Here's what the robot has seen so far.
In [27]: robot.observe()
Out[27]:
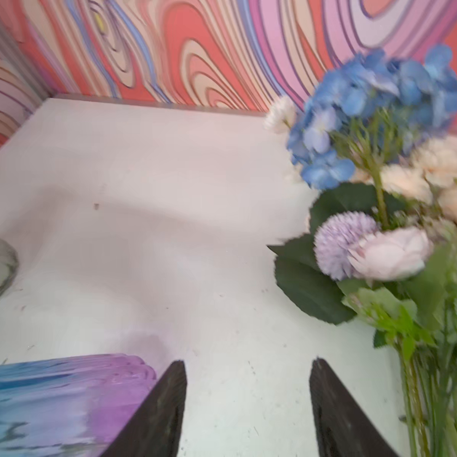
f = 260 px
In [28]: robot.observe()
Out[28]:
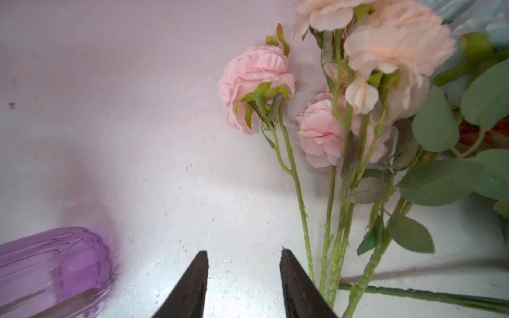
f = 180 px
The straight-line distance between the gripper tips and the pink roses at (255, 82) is 12.6 cm.
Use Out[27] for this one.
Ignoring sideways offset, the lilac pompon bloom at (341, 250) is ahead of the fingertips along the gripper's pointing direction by 13.3 cm.
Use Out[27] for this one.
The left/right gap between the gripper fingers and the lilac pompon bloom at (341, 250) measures 8.7 cm to the right.
